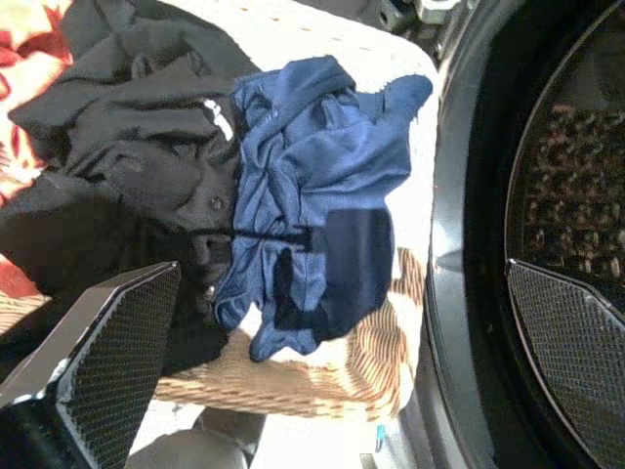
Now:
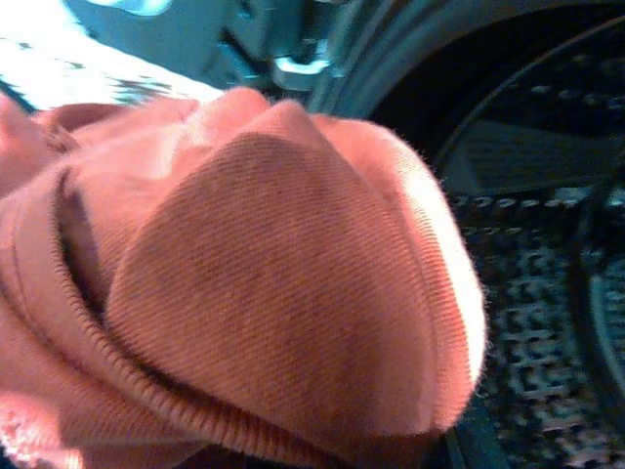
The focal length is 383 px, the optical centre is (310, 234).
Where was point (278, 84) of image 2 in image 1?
[421, 18]
